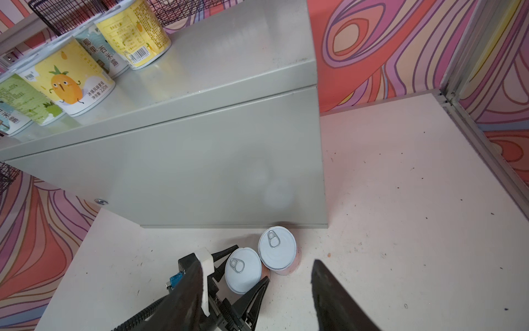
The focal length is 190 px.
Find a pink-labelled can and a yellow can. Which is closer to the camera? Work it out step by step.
Pink-labelled can: pixel (280, 251), depth: about 35.0 cm
Yellow can: pixel (129, 25), depth: about 24.3 cm
Comparison: 24.3 < 35.0
Closer to the camera: yellow can
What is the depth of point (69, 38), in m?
0.227
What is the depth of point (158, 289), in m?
0.453
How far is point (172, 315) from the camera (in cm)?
6.3
